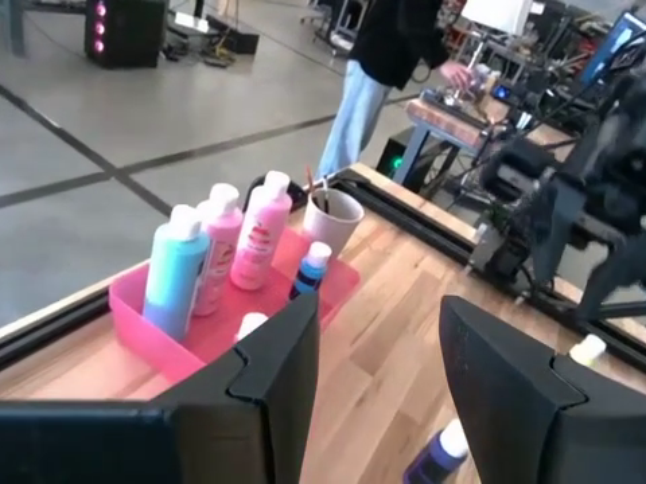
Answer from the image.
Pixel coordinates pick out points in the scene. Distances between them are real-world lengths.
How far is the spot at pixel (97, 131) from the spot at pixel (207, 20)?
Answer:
That's roughly 245.8 cm.
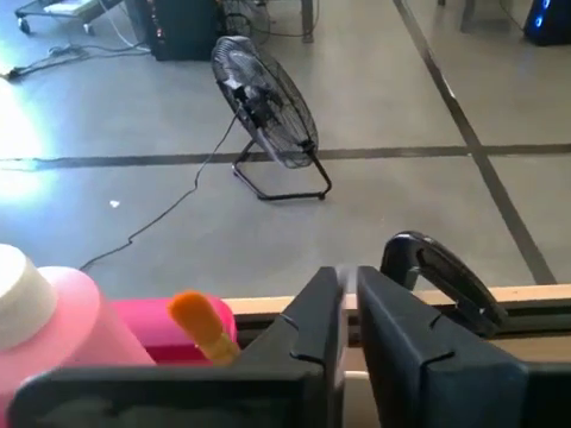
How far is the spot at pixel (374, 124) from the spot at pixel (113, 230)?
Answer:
That's roughly 131.5 cm.
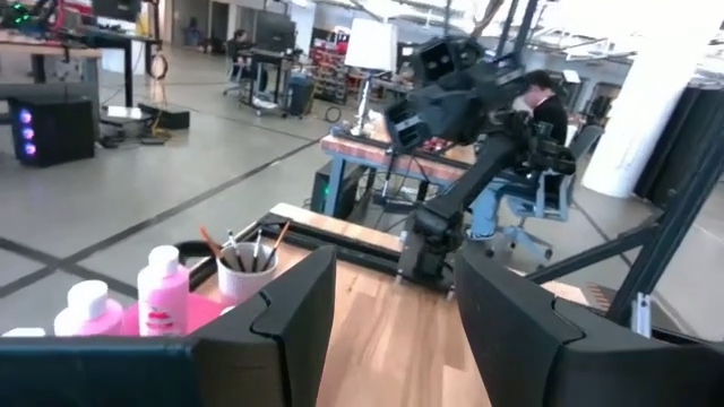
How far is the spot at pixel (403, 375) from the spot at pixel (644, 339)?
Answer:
That's roughly 50.2 cm.
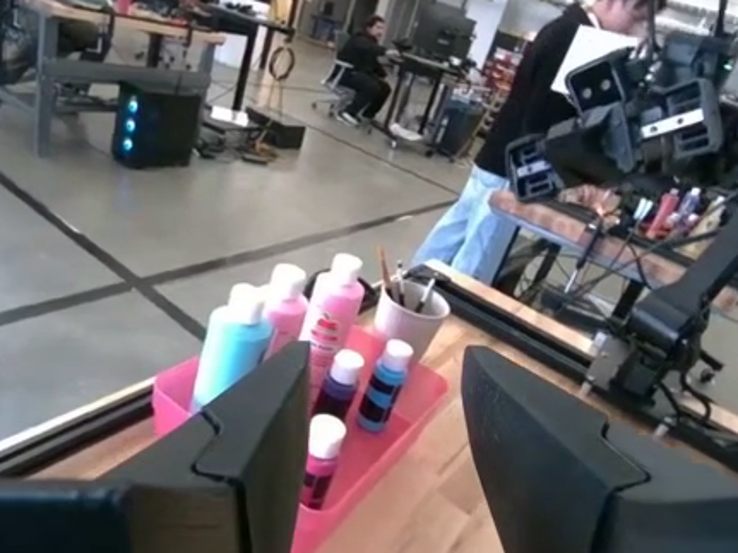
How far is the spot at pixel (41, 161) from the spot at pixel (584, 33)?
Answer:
That's roughly 288.7 cm.
